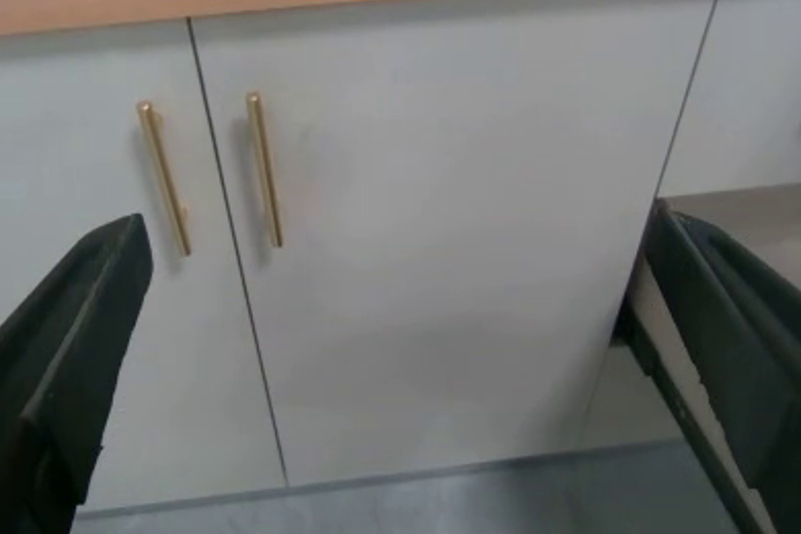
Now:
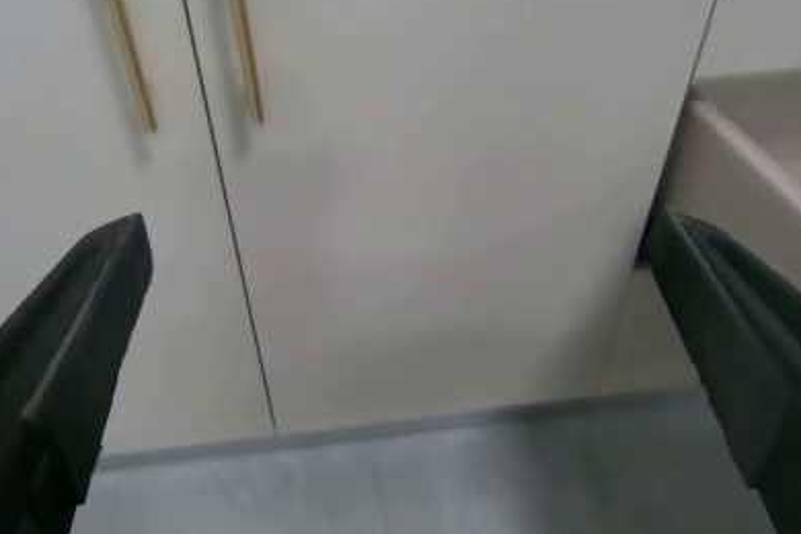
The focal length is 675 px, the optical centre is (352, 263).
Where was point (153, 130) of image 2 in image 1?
[186, 253]
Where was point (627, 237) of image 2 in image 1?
[603, 315]
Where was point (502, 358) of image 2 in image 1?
[492, 418]
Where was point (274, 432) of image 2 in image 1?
[285, 484]
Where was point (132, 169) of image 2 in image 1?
[165, 276]
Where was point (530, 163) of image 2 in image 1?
[516, 264]
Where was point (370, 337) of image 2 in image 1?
[373, 404]
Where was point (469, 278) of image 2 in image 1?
[462, 355]
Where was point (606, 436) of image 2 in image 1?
[589, 480]
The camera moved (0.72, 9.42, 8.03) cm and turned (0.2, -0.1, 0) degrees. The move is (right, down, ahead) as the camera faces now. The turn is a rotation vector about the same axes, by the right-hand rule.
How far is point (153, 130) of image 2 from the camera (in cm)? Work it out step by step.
In image 1: (186, 253)
Lens distortion: small
With the camera's turn undone = (186, 253) rotated by (-0.2, 0.1, 0) degrees = (187, 255)
Shift in y = 255 - 130 = 125 px
Pixels from centre = 255 - 263 = -8 px
Depth = (focal length * move down - pixels from centre * move ahead) / shift = (675 * 9.42 - (-8) * 8.03) / 125 = (6358.5 - (-64.24)) / 125 = 6422.74 / 125 = 51.4 cm
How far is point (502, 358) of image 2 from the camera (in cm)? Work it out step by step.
In image 1: (492, 418)
Lens distortion: small
With the camera's turn undone = (492, 418) rotated by (-0.2, 0.1, 0) degrees = (493, 421)
Shift in y = 421 - 358 = 63 px
Pixels from centre = 421 - 263 = 158 px
Depth = (focal length * move down - pixels from centre * move ahead) / shift = (675 * 9.42 - 158 * 8.03) / 63 = (6358.5 - 1268.74) / 63 = 5089.76 / 63 = 80.8 cm
